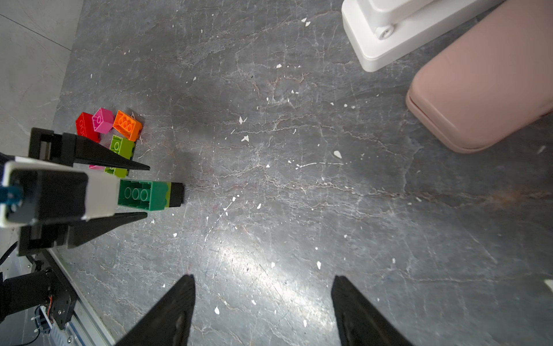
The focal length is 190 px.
<question>Rejecting the object shown lower in the frame, which of the green block located at column 143, row 195 or the lego located at column 102, row 118 would be chosen?</question>
<answer>the lego</answer>
<question>If you stood in front of the camera, facing it, which way, right or left, would you turn your head to look straight at the green block located at column 143, row 195?</question>
<answer>right</answer>
<question>Which fits the blank to make this false, farther from or closer to: 'the green block located at column 143, row 195 is ___ the camera than the lego located at column 102, row 118'?</question>
<answer>farther from</answer>
<question>Nudging the lego located at column 102, row 118 so it sits nearer the image's vertical centre line means moving it which way, left or right?</question>
<answer>right</answer>
